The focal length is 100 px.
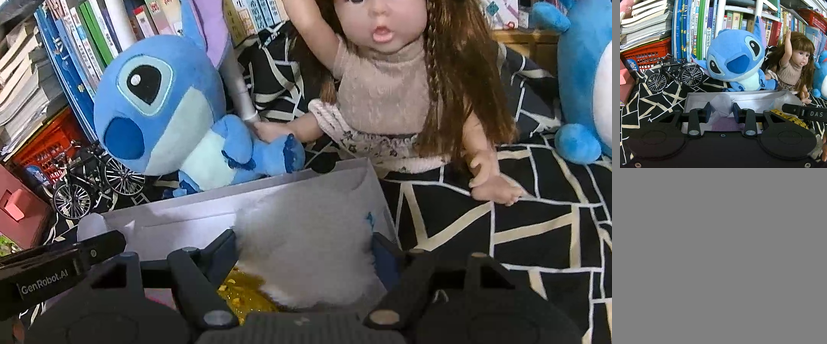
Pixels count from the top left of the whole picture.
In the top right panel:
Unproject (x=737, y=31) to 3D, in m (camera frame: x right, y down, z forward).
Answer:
(0.031, -0.109, 0.188)

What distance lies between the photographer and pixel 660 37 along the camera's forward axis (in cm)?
19.4

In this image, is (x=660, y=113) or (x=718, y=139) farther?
(x=660, y=113)

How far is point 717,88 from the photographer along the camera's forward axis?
0.291 m

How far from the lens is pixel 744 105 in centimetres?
23.1

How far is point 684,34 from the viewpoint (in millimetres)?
237

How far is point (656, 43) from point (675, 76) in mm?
113

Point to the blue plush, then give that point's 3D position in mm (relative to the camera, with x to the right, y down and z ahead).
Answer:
(736,61), at (26, -37, 183)

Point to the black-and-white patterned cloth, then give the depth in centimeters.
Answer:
[658, 102], 21.5 centimeters

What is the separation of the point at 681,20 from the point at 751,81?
25.4 cm

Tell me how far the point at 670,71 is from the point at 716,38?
0.163 meters

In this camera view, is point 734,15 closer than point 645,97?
No

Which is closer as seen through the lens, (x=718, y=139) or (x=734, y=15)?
(x=718, y=139)

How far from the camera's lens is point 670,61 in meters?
0.247

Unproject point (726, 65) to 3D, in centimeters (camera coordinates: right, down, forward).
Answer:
(0.7, -3.1, 18.9)

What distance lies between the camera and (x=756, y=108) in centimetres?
22.6

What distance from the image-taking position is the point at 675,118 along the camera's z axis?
0.075 m

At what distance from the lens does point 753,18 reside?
0.263 m

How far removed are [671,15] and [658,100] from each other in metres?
0.239

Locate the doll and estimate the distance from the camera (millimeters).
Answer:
(797, 67), 245 millimeters
